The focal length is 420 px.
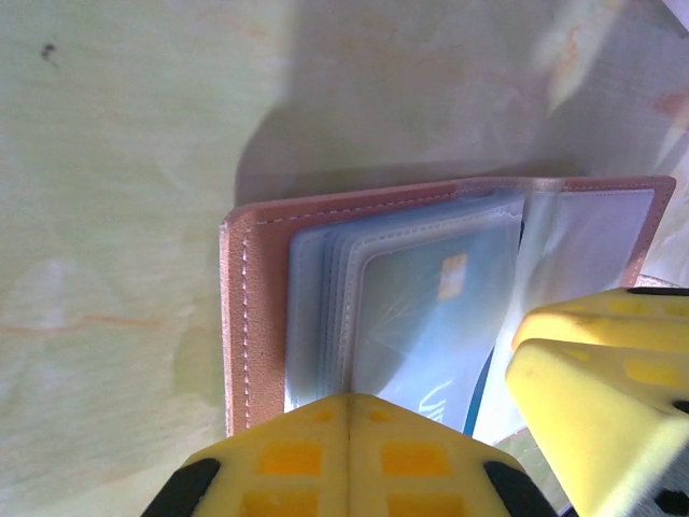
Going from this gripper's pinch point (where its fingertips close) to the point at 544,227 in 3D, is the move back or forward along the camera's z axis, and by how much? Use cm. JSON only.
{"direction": "forward", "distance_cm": 2.8}

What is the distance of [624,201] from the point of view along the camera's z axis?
142 millimetres

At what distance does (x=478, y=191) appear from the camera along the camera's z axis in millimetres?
108

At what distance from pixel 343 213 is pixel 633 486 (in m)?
0.078

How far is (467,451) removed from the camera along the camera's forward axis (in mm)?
67

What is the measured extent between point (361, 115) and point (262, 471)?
6.5cm

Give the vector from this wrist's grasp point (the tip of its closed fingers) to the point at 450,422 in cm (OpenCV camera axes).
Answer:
(3.1, 2.0, 3.2)

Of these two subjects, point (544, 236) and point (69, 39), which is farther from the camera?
point (544, 236)

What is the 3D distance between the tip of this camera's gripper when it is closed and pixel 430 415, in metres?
0.034

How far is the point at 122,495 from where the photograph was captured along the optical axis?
83 mm

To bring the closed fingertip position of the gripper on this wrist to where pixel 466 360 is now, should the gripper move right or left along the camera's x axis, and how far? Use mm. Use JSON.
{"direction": "right", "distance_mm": 33}

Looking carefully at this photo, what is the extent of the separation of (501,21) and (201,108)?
0.071m

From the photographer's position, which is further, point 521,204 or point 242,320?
point 521,204

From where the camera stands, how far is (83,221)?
61 millimetres

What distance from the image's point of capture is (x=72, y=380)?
6.9cm

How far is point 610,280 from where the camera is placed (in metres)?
0.158

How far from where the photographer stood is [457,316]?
0.106 meters

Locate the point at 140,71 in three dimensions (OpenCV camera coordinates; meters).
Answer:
(-0.028, -0.026, 0.058)

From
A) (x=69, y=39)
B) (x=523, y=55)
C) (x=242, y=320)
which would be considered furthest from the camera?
(x=523, y=55)

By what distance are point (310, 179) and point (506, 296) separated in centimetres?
7.0

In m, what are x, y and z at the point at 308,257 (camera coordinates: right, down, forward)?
(-0.007, 0.000, 0.078)

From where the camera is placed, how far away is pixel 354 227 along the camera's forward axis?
81 millimetres

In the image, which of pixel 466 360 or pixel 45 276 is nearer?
pixel 45 276

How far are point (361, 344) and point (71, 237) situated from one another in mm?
55

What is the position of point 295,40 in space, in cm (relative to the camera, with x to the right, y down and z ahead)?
(-0.8, -3.6, 6.9)

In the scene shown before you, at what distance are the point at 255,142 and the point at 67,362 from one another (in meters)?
0.047

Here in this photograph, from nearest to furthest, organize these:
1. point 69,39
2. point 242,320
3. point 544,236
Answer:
point 69,39, point 242,320, point 544,236
